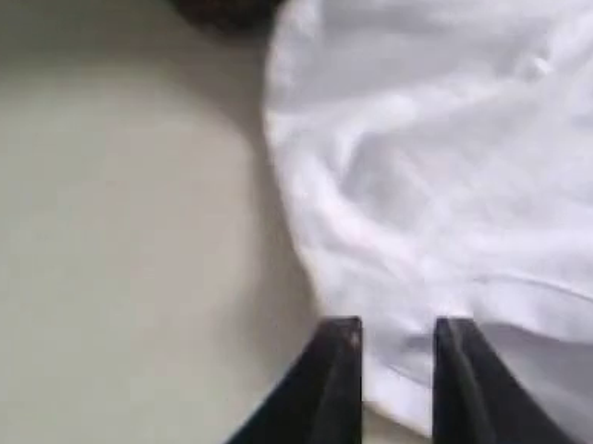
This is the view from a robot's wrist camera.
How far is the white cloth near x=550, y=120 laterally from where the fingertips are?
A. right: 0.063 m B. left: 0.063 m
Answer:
A
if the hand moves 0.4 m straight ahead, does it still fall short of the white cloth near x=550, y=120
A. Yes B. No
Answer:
B
